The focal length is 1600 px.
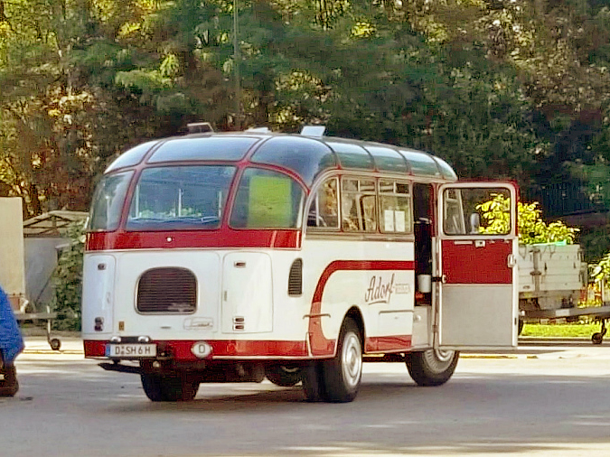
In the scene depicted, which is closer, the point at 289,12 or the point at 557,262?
the point at 557,262

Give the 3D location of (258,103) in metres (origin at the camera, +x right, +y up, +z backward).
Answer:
(-1.34, 3.65, -46.73)

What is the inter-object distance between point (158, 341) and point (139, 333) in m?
0.24

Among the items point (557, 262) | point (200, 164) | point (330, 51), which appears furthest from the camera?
point (330, 51)

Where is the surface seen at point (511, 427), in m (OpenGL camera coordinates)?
(1.88, -1.82, -14.65)

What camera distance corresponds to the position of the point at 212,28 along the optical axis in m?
44.8

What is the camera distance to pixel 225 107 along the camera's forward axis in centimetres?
4561

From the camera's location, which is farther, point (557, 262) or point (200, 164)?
point (557, 262)

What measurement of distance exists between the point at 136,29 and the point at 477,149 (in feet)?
36.3

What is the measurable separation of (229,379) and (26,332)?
19659 millimetres

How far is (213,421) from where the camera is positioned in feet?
51.4

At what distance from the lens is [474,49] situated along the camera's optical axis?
5190 cm

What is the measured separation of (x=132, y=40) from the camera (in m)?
48.2

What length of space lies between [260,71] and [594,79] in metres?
13.9

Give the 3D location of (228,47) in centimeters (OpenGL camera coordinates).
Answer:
(-214, 505, -4471)

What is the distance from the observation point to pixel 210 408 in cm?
1735

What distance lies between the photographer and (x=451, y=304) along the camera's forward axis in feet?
65.4

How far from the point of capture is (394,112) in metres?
48.0

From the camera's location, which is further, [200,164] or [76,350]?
[76,350]

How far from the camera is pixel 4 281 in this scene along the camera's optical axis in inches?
1150

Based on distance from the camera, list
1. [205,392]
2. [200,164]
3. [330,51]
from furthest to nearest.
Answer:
[330,51]
[205,392]
[200,164]

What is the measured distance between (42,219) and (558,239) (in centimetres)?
1396

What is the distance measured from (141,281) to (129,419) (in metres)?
1.55
